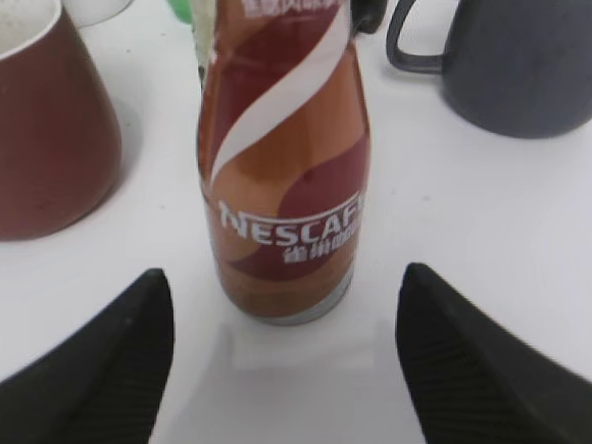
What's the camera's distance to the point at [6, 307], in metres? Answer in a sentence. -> The camera sees the point at [6, 307] at a depth of 0.193m.
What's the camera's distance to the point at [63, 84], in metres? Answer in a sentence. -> The camera sees the point at [63, 84] at a depth of 0.186m.
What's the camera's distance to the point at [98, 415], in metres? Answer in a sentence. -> The camera sees the point at [98, 415] at a depth of 0.078m.
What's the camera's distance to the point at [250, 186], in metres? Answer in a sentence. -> The camera sees the point at [250, 186] at a depth of 0.138m.
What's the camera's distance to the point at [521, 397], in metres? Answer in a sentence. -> The camera sees the point at [521, 397] at a depth of 0.070m.
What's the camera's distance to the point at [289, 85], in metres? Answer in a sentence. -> The camera sees the point at [289, 85] at a depth of 0.120m.
